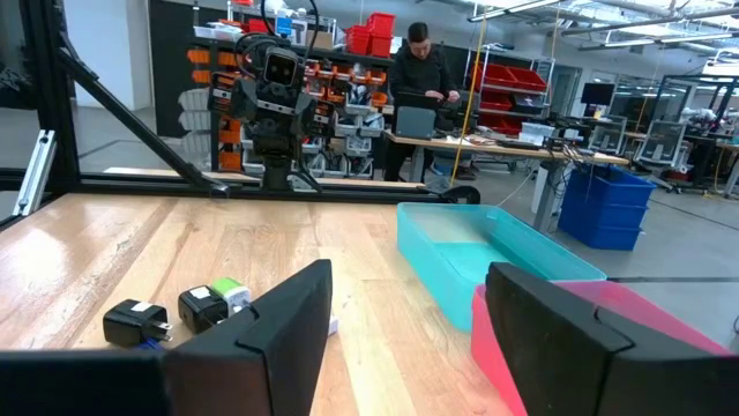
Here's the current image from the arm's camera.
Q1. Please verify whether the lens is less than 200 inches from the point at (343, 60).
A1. yes

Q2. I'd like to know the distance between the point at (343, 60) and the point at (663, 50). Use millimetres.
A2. 4935 millimetres

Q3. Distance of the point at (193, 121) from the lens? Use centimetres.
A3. 243.2 centimetres

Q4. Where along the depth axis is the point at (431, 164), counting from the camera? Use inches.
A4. 116.9 inches

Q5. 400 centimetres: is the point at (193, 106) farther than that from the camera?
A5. no

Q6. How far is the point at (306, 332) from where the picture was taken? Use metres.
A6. 0.079 metres

